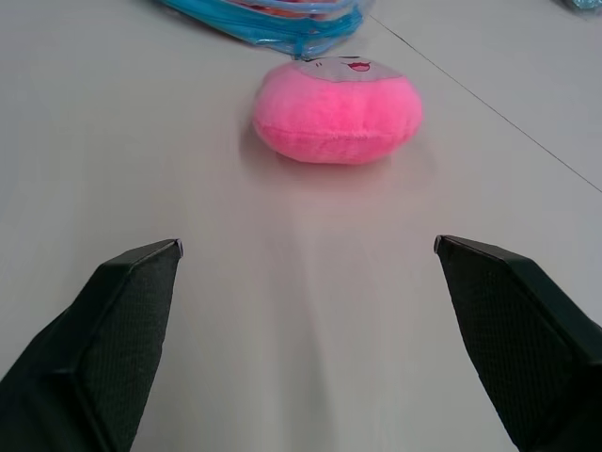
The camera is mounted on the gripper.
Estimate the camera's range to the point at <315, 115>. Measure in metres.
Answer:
0.190 m
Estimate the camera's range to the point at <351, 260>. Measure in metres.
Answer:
0.201 m
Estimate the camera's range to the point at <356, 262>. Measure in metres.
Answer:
0.200 m
